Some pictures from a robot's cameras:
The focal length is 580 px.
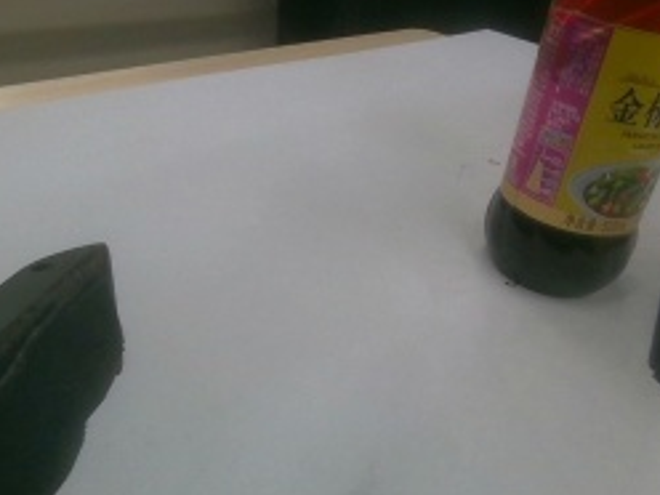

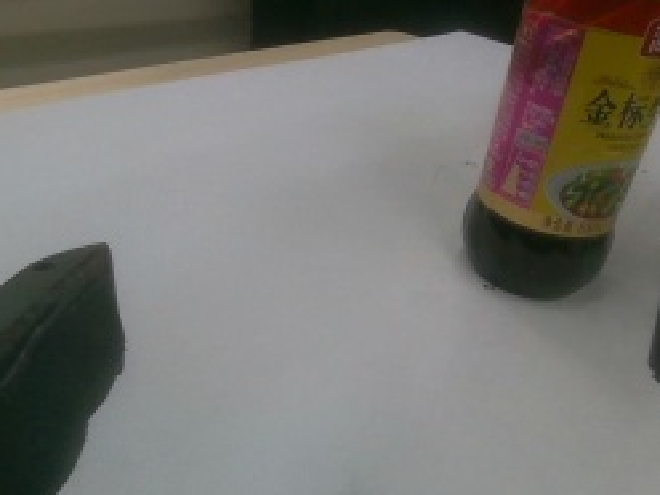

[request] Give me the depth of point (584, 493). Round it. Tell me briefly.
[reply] Close to 18 centimetres.
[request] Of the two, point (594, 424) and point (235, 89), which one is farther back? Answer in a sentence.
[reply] Point (235, 89) is deeper.
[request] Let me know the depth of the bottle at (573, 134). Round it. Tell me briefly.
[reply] Looks like 22 centimetres.
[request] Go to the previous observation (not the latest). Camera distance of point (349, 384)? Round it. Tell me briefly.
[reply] Roughly 21 centimetres from the viewpoint.
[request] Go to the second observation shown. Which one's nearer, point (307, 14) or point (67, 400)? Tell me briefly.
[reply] Should be point (67, 400).
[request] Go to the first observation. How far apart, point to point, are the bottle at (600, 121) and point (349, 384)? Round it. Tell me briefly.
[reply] Close to 14 centimetres.
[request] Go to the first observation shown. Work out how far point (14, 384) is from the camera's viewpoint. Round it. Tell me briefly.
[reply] 6 centimetres, roughly.
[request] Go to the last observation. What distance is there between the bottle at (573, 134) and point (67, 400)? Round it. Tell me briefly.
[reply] About 20 centimetres, straight-line.
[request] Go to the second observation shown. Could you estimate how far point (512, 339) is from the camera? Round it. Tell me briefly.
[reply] 23 centimetres from the camera.
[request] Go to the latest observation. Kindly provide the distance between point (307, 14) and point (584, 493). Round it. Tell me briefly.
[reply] Somewhere around 151 centimetres.
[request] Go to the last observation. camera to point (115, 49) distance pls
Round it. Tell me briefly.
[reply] About 159 centimetres.
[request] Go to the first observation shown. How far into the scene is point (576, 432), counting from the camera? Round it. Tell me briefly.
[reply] About 20 centimetres from the camera.
